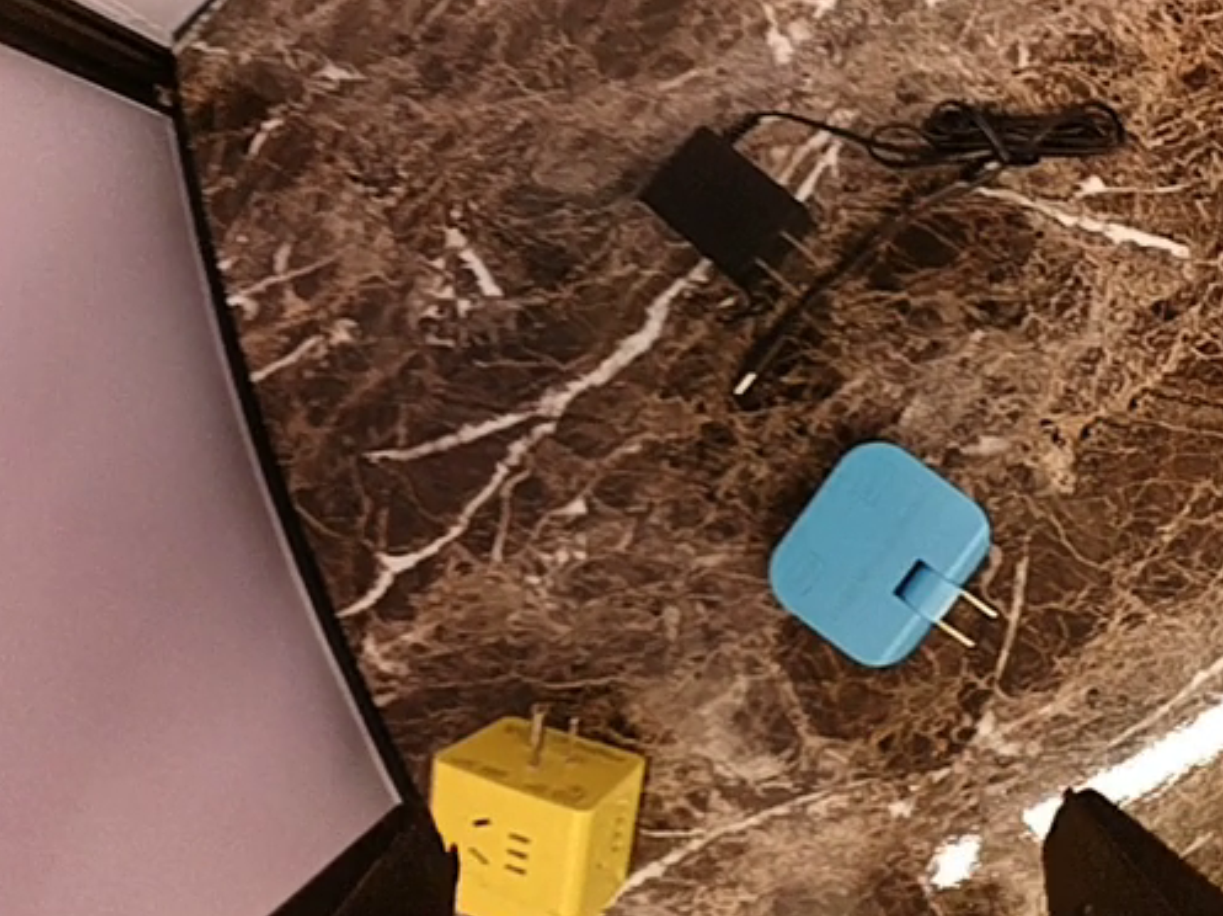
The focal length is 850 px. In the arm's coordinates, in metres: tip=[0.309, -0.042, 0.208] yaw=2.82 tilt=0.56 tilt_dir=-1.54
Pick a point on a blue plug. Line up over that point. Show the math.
Blue plug: pixel (869, 565)
Where the gripper would land: (867, 622)
Gap right in the picture ≈ 0.001 m
Gap up in the picture ≈ 0.019 m
Picture right, in the arm's axes = (cos(yaw), sin(yaw)) = (cos(2.82), sin(2.82)) = (-0.949, 0.316)
Picture up, in the arm's axes = (-sin(yaw), cos(yaw)) = (-0.316, -0.949)
Move = gap right × picture right + gap up × picture up = 0.001 × (-0.949, 0.316) + 0.019 × (-0.316, -0.949) = (-0.007, -0.018) m
Goal = tip + move = (0.309, -0.042) + (-0.007, -0.018) = (0.302, -0.060) m
Length of the move = √((-0.007)² + (-0.018)²) = 0.019 m
Lined up before moving (within 0.02 m)? 0.019 < 0.02, so yes
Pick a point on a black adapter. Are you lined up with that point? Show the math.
Black adapter: pixel (717, 200)
Where the gripper would land: (867, 622)
Gap right in the picture ≈ -0.045 m
Gap up in the picture ≈ 0.141 m
Picture right, in the arm's axes = (cos(yaw), sin(yaw)) = (cos(2.82), sin(2.82)) = (-0.949, 0.316)
Picture up, in the arm's axes = (-sin(yaw), cos(yaw)) = (-0.316, -0.949)
Move = gap right × picture right + gap up × picture up = -0.045 × (-0.949, 0.316) + 0.141 × (-0.316, -0.949) = (-0.002, -0.148) m
Goal = tip + move = (0.309, -0.042) + (-0.002, -0.148) = (0.307, -0.190) m
Length of the move = √((-0.002)² + (-0.148)²) = 0.148 m
Lined up (within 0.02 m)? 0.148 ≥ 0.02, so no
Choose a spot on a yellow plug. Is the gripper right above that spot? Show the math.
Yellow plug: pixel (537, 816)
Where the gripper would land: (867, 622)
Gap right in the picture ≈ -0.101 m
Gap up in the picture ≈ -0.060 m
Picture right, in the arm's axes = (cos(yaw), sin(yaw)) = (cos(2.82), sin(2.82)) = (-0.949, 0.316)
Picture up, in the arm's axes = (-sin(yaw), cos(yaw)) = (-0.316, -0.949)
Move = gap right × picture right + gap up × picture up = -0.101 × (-0.949, 0.316) + (-0.060) × (-0.316, -0.949) = (0.115, 0.025) m
Goal = tip + move = (0.309, -0.042) + (0.115, 0.025) = (0.424, -0.017) m
Length of the move = √(0.115² + 0.025²) = 0.118 m
Lined up (within 0.02 m)? 0.118 ≥ 0.02, so no
